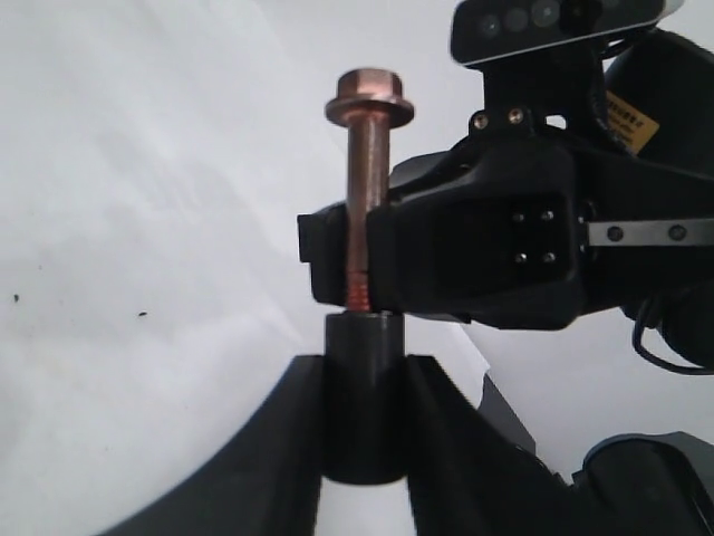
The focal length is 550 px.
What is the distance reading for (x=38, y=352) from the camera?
9.37 inches

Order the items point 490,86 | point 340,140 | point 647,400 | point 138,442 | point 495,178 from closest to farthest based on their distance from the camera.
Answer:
point 495,178, point 490,86, point 138,442, point 647,400, point 340,140

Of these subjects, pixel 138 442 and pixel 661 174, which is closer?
pixel 661 174

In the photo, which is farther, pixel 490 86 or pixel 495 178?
pixel 490 86

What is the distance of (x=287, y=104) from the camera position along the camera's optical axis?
681 mm

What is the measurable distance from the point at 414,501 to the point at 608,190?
0.290 ft

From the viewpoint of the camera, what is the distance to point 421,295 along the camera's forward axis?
123 mm

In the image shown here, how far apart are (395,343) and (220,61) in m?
0.549

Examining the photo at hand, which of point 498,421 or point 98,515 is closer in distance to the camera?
point 98,515

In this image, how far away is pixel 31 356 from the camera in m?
0.234

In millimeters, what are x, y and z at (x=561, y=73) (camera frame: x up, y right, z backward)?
(49, 58, -158)

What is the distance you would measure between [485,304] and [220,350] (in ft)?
0.759

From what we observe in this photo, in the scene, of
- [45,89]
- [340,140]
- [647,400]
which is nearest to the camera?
[45,89]

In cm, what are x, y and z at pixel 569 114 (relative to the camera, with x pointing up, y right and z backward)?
(3.7, 6.1, -15.9)

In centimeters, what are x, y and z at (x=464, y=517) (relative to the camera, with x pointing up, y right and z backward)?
(-3.1, 1.2, -6.3)

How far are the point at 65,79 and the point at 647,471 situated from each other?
0.455 metres

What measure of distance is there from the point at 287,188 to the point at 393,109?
1.418 feet

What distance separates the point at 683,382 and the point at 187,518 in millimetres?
666

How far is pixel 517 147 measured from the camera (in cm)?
14.0

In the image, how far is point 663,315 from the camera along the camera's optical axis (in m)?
0.177

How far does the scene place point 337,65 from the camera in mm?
724

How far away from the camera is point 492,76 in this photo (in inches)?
6.57

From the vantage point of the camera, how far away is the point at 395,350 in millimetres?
106
